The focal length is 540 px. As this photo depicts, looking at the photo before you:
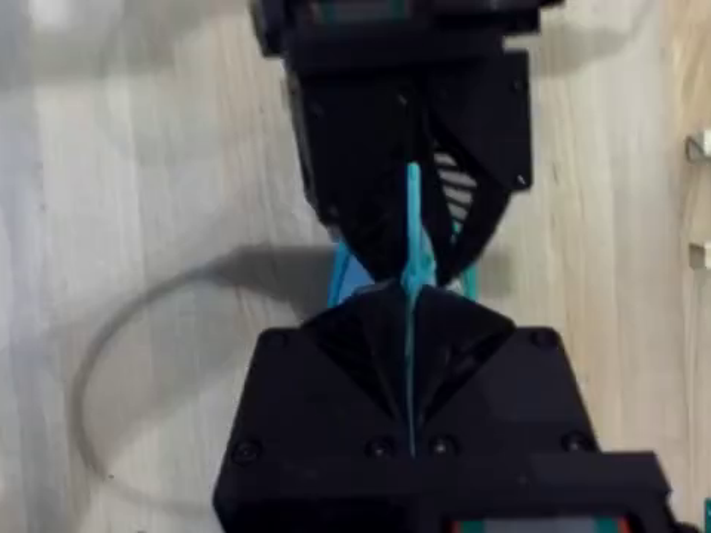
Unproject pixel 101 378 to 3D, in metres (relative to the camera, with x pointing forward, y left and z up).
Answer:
(0.303, 0.134, -0.059)

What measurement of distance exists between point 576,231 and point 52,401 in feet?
1.012

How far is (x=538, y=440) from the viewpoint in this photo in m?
0.117

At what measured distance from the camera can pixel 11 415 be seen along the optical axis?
0.984 feet

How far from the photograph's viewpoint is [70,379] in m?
0.301

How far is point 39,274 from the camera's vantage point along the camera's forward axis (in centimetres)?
29.8

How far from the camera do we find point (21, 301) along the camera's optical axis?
298 mm

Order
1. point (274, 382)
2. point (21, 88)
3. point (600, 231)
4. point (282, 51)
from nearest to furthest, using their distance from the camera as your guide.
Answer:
point (274, 382)
point (282, 51)
point (21, 88)
point (600, 231)

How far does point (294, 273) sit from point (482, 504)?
0.729 feet

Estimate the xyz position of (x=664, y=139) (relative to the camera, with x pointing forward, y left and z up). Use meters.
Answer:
(0.323, -0.194, 0.080)

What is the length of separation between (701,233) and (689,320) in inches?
2.23

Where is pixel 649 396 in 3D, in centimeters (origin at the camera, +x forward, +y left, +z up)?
(32.9, -18.6, -8.2)

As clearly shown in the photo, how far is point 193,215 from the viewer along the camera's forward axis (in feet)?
0.994

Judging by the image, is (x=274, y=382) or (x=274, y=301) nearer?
(x=274, y=382)

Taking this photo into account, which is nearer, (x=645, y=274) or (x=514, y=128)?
(x=514, y=128)

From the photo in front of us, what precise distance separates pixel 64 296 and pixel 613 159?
0.323 metres

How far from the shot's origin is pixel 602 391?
0.326 metres

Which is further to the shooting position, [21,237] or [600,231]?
[600,231]

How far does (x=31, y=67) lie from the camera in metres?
0.294

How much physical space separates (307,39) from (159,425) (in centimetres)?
22.8

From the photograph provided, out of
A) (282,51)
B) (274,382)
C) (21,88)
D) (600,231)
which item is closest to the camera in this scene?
(274,382)

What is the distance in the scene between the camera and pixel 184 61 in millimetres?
300

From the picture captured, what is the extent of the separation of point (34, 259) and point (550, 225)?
285mm
